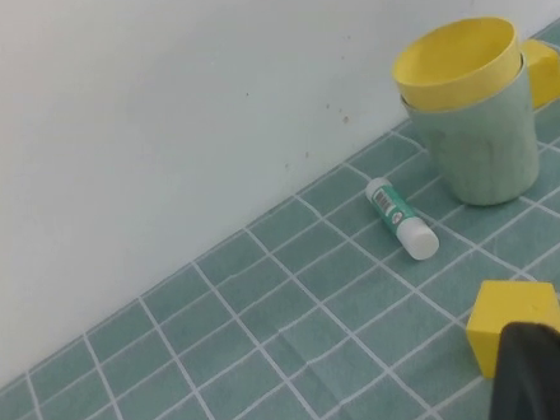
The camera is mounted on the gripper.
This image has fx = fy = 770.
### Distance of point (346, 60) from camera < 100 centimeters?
Yes

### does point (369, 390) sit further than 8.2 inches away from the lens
Yes

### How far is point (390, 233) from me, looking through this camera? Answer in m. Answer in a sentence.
In this image, the depth of point (390, 233) is roughly 0.55 meters.

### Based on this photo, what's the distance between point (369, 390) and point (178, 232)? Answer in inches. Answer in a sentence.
A straight line from point (369, 390) to point (178, 232) would be 9 inches long.

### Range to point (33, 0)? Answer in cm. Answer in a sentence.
From the viewpoint of this photo, point (33, 0) is 49 centimeters away.

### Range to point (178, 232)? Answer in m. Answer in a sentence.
From the viewpoint of this photo, point (178, 232) is 0.61 meters away.

